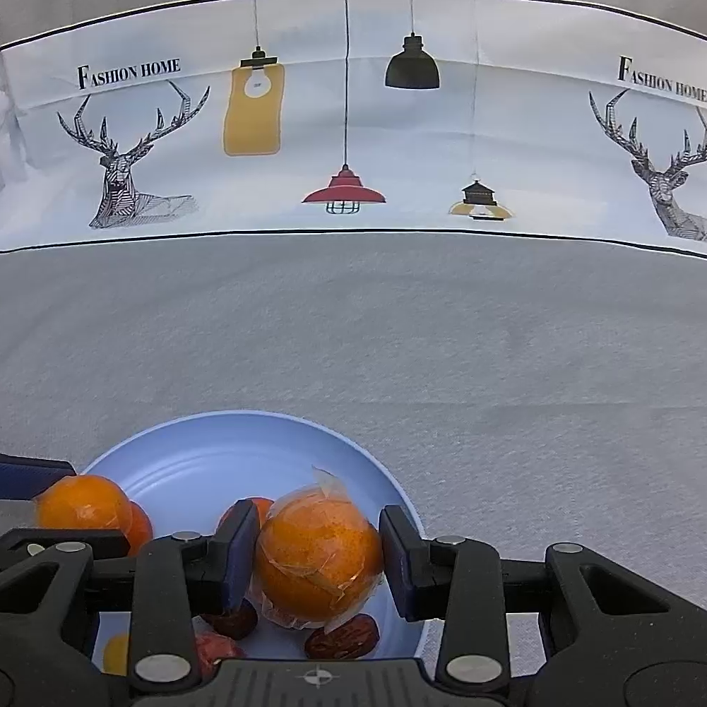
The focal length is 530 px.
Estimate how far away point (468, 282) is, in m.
0.402
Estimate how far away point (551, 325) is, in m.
0.361
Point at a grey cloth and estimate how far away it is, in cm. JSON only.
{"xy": [683, 417], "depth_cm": 29.4}
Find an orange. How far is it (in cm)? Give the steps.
Location: (318, 557)
Endpoints: (265, 595), (365, 519)
Size in the image = √((365 - 265)² + (595 - 519)²) = 126 px
Actual size ≈ 3.1 cm
Depth = focal length × actual size / size in the image = 530 × 3.1 / 126 = 13.0 cm
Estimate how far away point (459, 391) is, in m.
0.325
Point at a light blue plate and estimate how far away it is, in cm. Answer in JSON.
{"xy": [184, 471], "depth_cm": 28.9}
